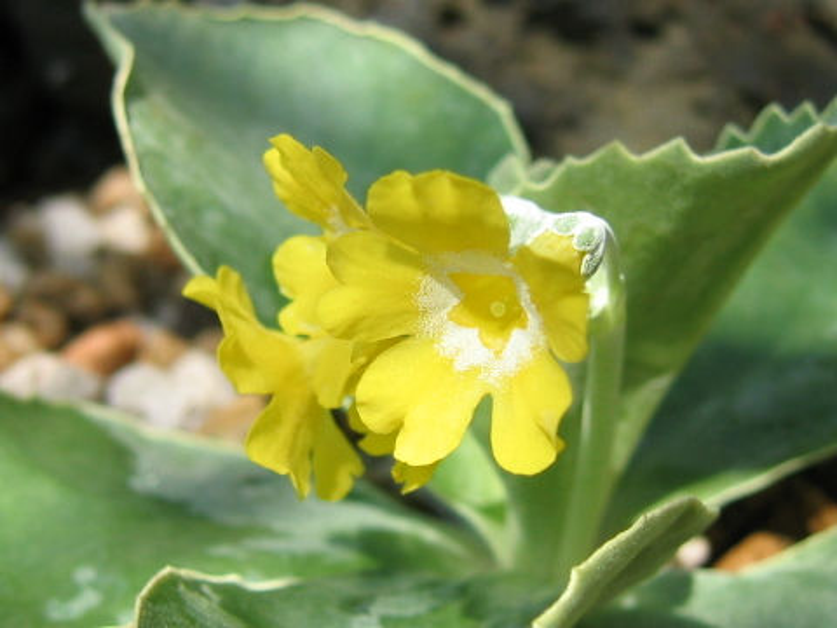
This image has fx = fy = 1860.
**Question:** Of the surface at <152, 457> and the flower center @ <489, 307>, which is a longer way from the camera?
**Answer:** surface at <152, 457>

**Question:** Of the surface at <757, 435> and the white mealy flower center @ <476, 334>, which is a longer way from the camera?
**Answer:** surface at <757, 435>

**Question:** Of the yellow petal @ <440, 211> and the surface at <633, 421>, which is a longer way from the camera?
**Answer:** surface at <633, 421>

